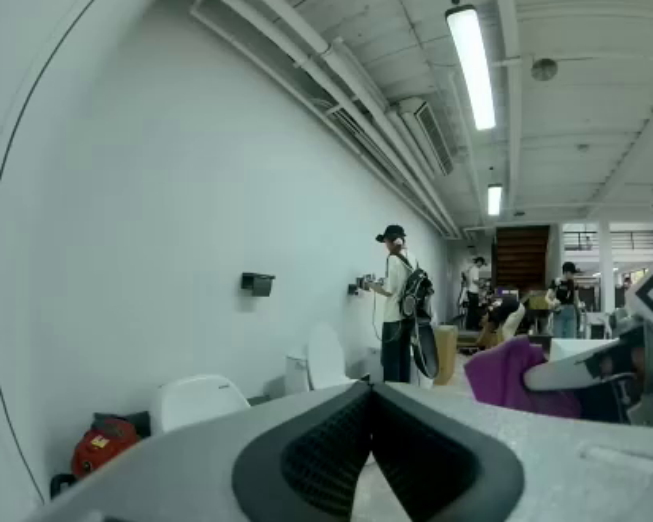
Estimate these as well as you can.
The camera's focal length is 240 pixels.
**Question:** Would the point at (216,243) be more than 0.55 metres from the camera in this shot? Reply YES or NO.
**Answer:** YES

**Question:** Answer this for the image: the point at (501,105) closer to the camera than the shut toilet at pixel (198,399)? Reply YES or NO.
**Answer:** NO

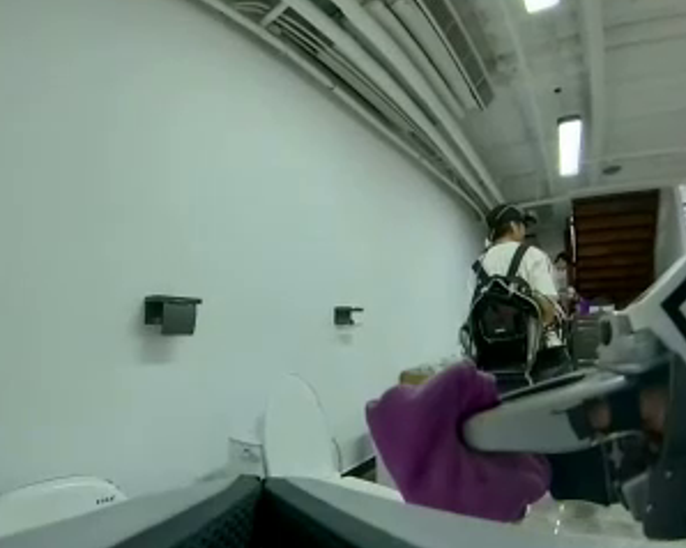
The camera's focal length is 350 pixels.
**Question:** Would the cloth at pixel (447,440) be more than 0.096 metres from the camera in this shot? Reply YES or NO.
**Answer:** YES

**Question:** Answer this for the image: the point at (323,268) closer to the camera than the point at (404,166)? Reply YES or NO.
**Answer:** YES

